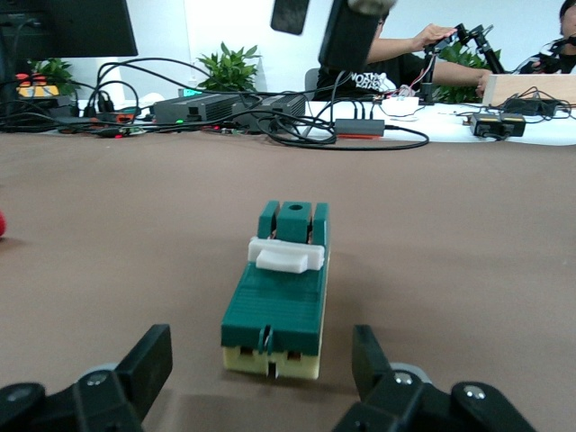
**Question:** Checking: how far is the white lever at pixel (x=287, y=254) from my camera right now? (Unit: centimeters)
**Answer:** That's 17.5cm.

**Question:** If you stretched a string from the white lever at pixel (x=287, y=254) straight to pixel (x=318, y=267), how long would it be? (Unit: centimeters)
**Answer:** The distance is about 1.7cm.

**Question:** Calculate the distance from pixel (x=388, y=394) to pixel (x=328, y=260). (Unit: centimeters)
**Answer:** Roughly 12.4cm in a straight line.

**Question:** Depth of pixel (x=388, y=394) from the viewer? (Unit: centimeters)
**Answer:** Depth: 10.1cm.

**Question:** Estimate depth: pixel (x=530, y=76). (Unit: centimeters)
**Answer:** Its depth is about 102.3cm.

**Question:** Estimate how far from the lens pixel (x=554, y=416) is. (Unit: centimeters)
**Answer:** Its depth is about 14.1cm.

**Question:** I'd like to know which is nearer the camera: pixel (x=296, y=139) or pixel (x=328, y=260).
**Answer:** Going with pixel (x=328, y=260).

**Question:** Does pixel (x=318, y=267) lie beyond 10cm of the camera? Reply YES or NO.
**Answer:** YES

